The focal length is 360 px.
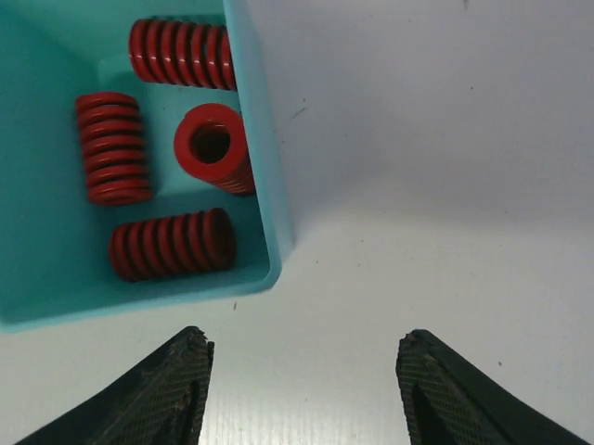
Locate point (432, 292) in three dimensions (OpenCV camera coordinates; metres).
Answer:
(0.064, 0.033, 0.173)

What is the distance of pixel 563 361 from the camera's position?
0.538ft

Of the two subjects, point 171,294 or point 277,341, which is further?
point 277,341

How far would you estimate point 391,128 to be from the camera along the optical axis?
0.589 ft

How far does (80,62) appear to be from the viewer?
181 mm

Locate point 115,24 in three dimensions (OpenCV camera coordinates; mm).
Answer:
(-90, -98, 177)

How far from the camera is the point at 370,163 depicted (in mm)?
180

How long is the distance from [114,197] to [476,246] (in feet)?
0.562

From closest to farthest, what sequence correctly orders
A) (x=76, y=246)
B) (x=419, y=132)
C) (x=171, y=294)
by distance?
(x=171, y=294) → (x=76, y=246) → (x=419, y=132)

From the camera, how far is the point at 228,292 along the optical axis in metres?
0.116

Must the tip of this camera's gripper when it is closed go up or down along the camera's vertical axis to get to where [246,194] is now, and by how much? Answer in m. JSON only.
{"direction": "up", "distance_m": 0.048}

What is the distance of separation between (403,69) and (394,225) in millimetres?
78

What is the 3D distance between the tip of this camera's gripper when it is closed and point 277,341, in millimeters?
92

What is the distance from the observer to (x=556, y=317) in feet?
0.542

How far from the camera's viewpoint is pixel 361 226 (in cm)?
18.0

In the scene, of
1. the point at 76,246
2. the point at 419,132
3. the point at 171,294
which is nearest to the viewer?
the point at 171,294

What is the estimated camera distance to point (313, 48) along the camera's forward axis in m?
0.187

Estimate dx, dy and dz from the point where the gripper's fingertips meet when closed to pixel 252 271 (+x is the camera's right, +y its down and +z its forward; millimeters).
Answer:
(-19, -13, 55)

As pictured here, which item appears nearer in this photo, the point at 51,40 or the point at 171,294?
the point at 171,294

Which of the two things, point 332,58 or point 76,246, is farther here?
point 332,58

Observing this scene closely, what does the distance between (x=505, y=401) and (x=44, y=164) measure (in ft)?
0.573

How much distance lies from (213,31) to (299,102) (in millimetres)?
53

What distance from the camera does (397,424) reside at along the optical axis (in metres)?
0.173

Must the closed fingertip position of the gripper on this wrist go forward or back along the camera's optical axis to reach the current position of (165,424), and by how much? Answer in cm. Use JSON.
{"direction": "back", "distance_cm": 2.5}

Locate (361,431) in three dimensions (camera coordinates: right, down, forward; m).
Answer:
(0.031, 0.101, 0.176)

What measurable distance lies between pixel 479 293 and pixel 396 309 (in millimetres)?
39
